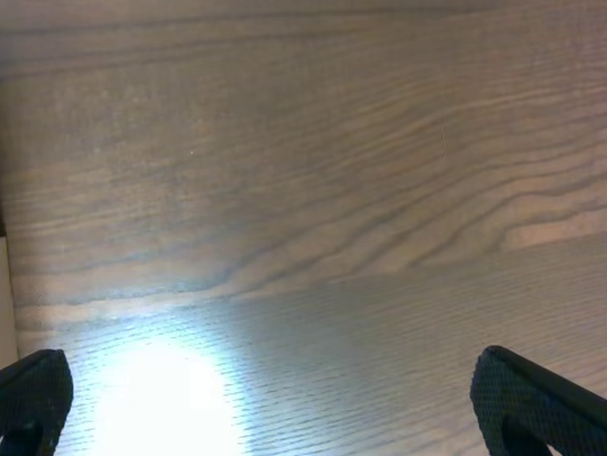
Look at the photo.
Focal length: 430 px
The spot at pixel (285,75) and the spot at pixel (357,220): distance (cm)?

13 centimetres

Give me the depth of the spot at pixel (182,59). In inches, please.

12 inches

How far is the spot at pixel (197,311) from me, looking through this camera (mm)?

332 millimetres

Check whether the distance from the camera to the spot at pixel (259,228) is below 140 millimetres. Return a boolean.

false

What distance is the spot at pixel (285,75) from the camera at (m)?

0.33 metres

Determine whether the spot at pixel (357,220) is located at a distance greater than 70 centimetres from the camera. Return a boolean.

false

